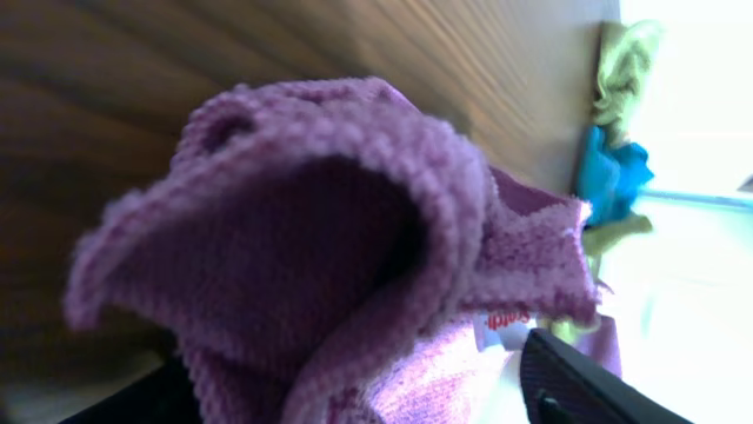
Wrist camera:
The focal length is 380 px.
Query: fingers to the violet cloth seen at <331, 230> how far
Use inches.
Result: Distance is 1.7 inches.
